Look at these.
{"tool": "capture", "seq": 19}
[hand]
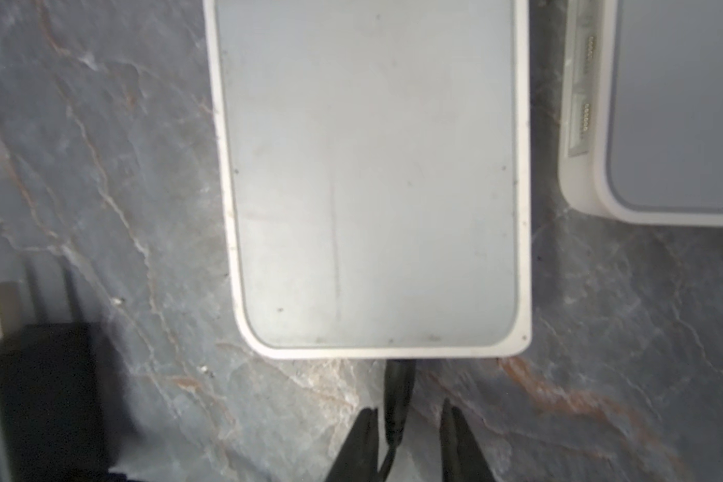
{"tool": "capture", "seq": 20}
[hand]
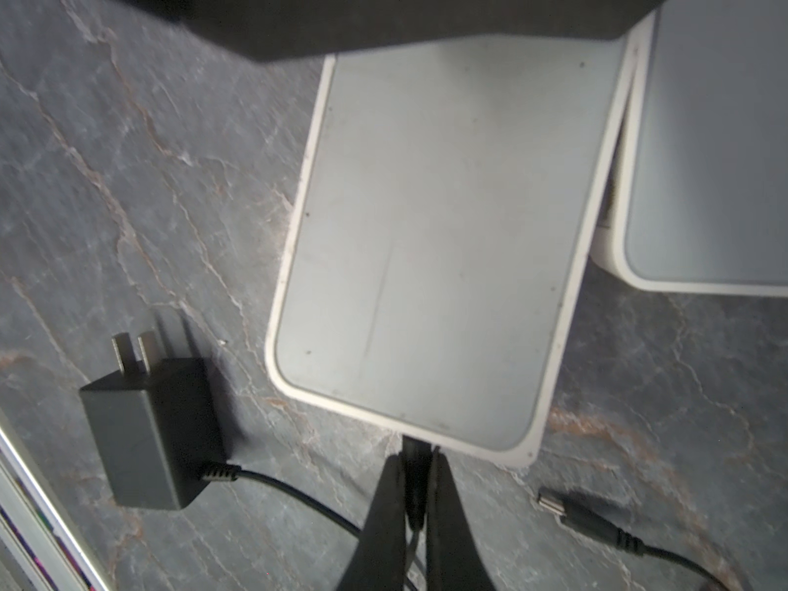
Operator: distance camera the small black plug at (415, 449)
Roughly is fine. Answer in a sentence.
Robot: The small black plug at (415, 449) sits about 8 centimeters away.
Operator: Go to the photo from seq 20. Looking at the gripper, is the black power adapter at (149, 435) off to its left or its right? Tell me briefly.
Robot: Confirmed: left.
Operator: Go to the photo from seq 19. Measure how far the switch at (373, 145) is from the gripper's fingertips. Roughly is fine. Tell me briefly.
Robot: Close to 7 centimeters.
